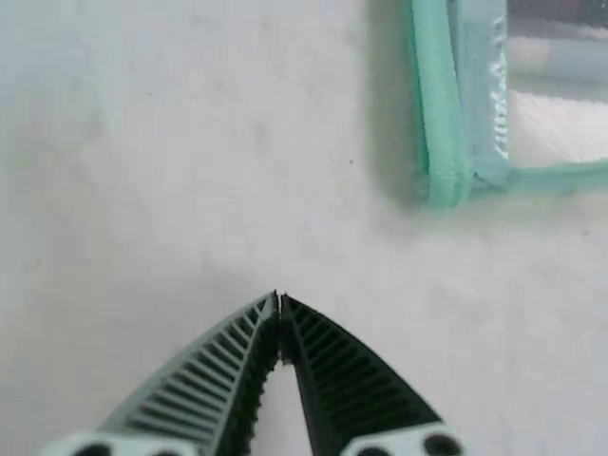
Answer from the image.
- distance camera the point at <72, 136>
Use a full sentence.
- The distance from the camera to the point at <72, 136> is 17.9 cm.
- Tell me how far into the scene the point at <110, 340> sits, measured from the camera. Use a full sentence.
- The point at <110, 340> has a depth from the camera of 16.0 cm.
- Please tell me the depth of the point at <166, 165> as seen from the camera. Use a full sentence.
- The point at <166, 165> appears at a camera distance of 17.3 cm.
